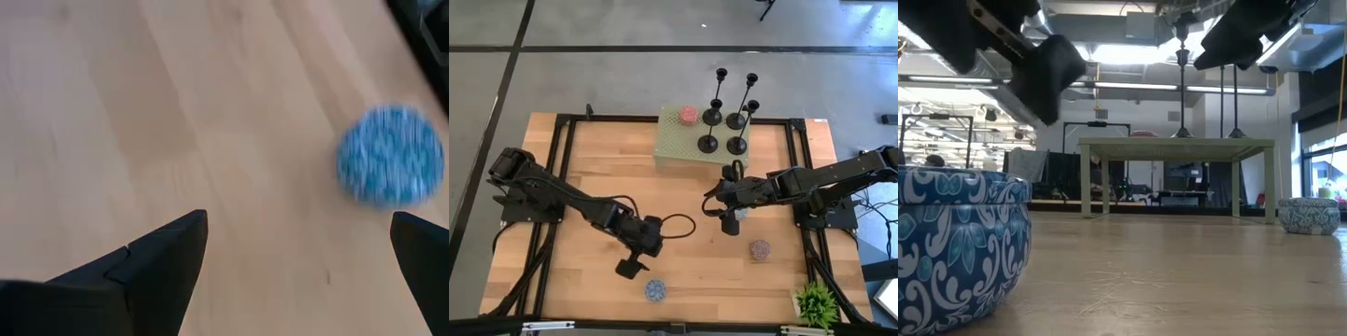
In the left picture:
The blue patterned tin at pixel (390,156), left of the hand or right of it?

right

Looking at this photo, what's the depth of the blue patterned tin at pixel (390,156)?

17.3 cm

Up or down from the gripper's aim in the wrist cam: how far to the blue patterned tin at pixel (390,156)?

0.4 cm up

